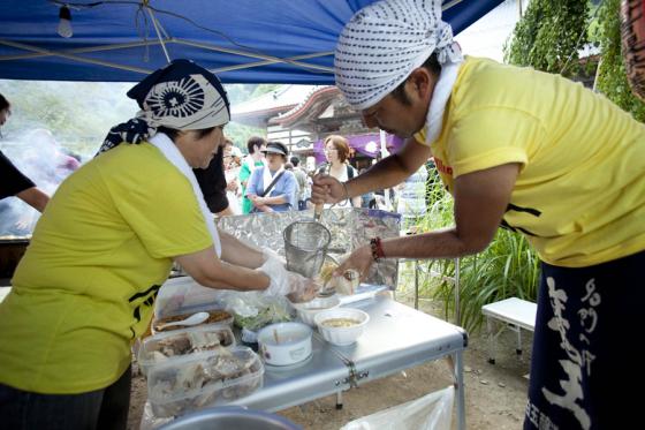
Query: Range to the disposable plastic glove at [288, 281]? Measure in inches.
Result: Roughly 47.2 inches
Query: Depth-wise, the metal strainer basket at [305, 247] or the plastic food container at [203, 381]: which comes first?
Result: The plastic food container
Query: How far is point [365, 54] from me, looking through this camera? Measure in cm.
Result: Roughly 79.9 centimeters
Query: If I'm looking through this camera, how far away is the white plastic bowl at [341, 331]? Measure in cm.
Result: Roughly 111.3 centimeters
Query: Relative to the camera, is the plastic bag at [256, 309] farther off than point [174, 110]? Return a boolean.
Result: True
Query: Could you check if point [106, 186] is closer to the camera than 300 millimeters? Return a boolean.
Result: False
